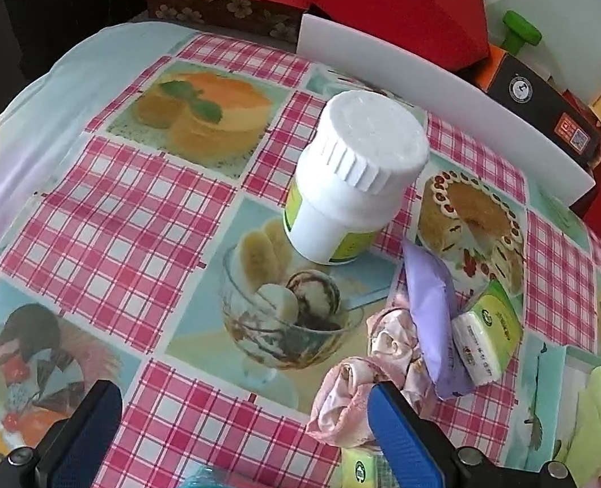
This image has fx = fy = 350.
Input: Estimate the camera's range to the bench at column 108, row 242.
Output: 19.2 cm
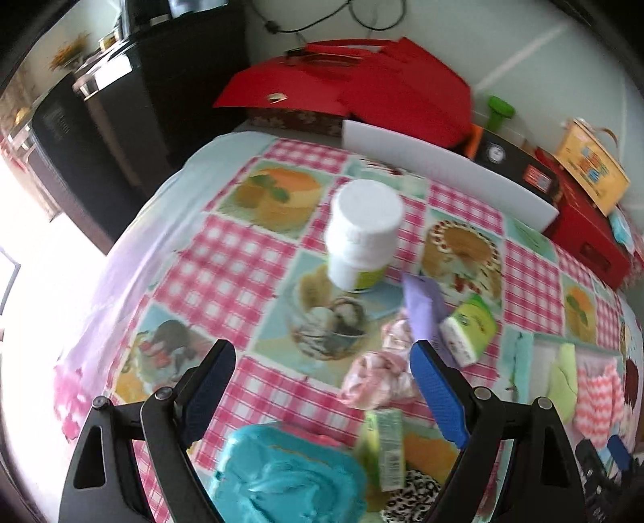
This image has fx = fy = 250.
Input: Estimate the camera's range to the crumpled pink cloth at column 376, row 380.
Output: 17.4 cm
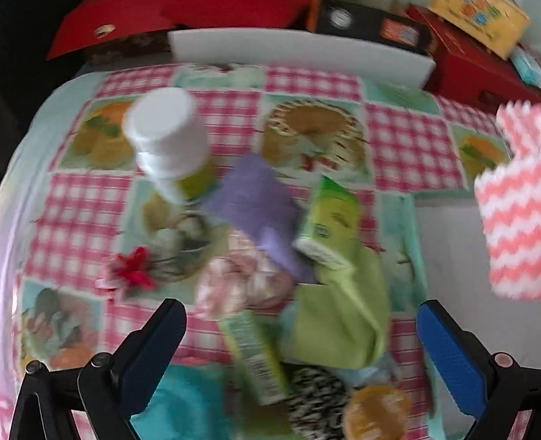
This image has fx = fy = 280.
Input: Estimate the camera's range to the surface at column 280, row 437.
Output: 16.7 cm
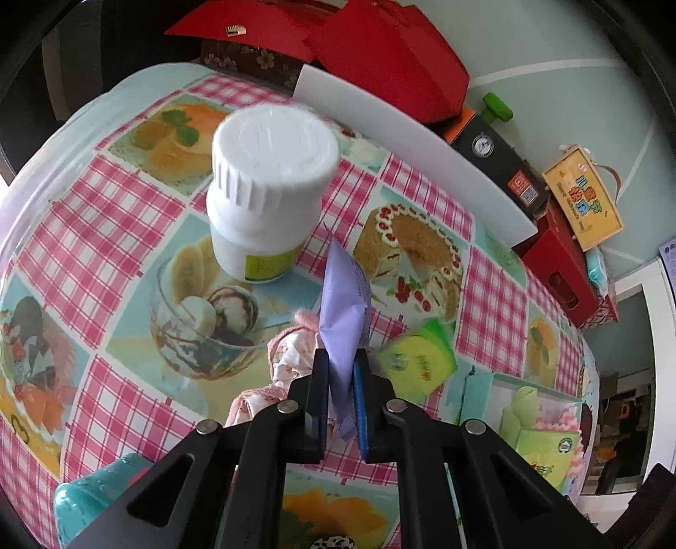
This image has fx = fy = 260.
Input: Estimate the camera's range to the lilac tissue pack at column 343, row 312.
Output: 12.0 cm
